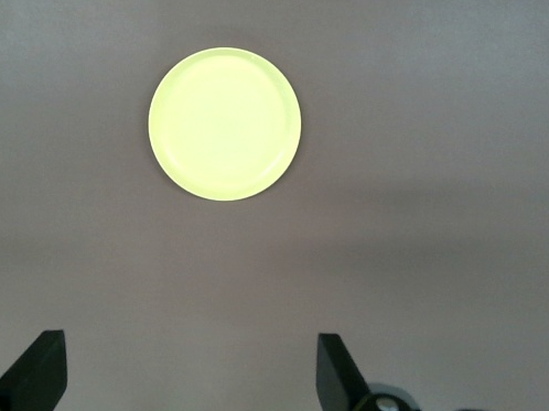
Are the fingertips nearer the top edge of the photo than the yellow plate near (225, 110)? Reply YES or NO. NO.
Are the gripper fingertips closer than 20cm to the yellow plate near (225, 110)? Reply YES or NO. NO.
